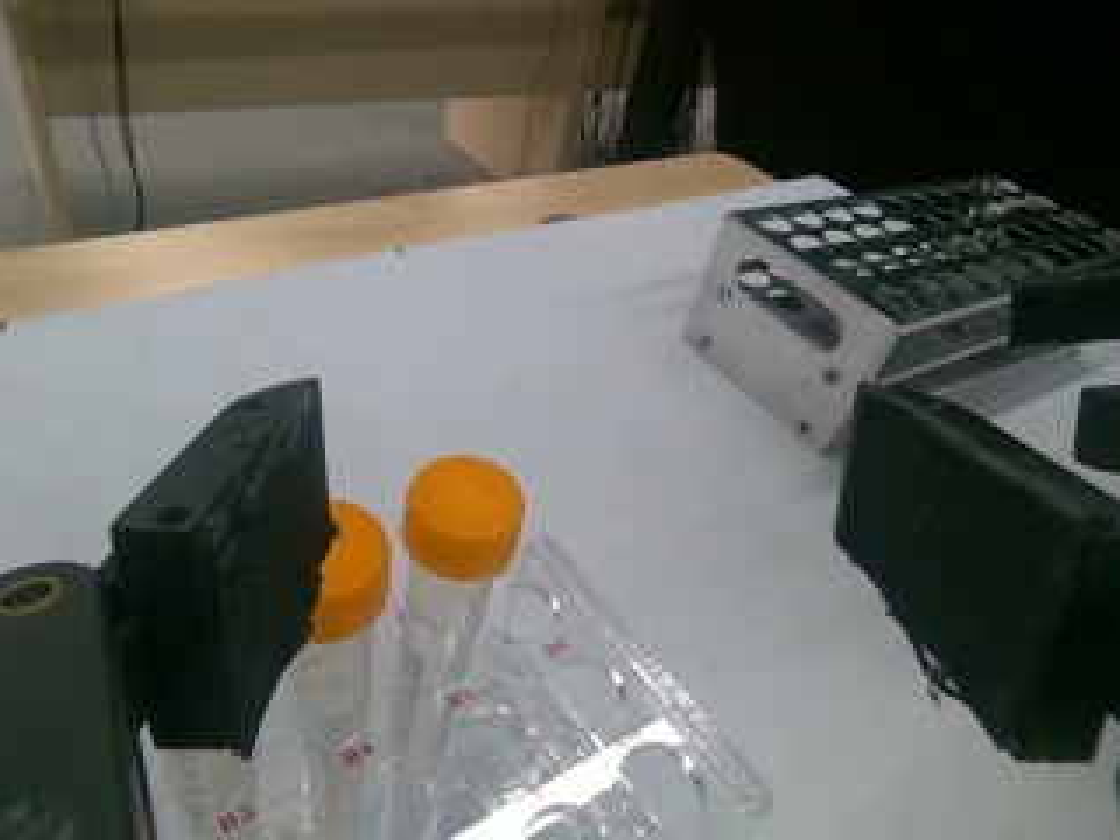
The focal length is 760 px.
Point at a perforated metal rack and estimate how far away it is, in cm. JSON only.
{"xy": [855, 292], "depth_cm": 32.2}
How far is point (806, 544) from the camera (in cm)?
30.8
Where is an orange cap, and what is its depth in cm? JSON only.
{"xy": [463, 502], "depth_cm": 13.2}
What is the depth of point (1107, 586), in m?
0.066
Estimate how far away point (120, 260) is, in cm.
42.3
